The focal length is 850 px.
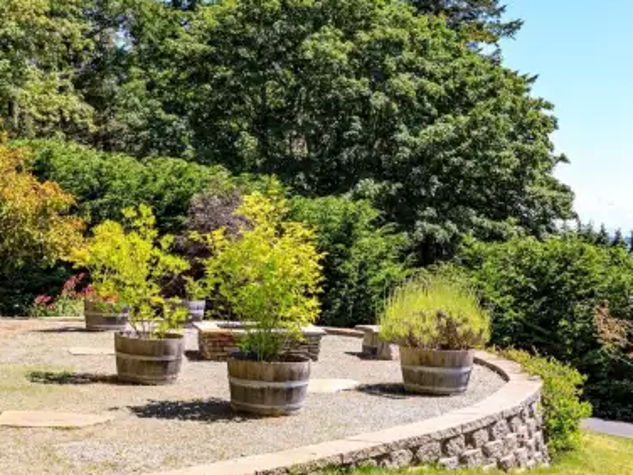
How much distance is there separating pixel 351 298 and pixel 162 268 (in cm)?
824

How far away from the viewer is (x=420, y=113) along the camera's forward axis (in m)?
24.2

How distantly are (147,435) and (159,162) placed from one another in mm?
13595

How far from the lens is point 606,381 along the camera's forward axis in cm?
1460

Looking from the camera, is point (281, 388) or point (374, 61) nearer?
point (281, 388)

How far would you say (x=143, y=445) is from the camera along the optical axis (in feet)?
20.3

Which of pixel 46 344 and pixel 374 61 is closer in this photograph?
pixel 46 344

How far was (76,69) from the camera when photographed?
95.9 feet

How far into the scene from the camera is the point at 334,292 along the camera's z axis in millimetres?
16750

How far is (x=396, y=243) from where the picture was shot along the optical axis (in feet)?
58.7

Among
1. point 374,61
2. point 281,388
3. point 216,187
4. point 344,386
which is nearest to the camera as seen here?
point 281,388

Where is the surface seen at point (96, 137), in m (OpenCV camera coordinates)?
(-7.95, -3.62, 30.09)

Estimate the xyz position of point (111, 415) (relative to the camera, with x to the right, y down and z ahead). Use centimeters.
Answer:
(-176, 153, 726)

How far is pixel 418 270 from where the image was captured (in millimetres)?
17688

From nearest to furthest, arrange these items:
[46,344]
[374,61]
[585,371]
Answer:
[46,344]
[585,371]
[374,61]

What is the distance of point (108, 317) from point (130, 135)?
43.0 ft

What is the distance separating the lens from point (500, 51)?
3480cm

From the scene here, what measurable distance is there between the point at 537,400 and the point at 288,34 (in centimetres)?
1784

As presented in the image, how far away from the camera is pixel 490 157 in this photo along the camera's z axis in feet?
76.8

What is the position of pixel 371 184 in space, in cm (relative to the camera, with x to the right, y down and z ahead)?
(145, -141, 2252)

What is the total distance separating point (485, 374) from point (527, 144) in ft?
50.5

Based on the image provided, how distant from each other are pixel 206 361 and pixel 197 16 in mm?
19579
